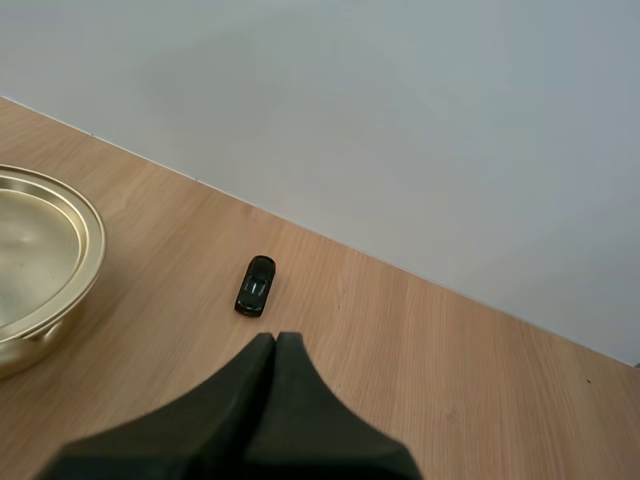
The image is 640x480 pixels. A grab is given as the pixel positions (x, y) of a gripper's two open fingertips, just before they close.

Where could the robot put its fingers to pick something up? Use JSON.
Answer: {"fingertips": [[231, 281], [278, 296]]}

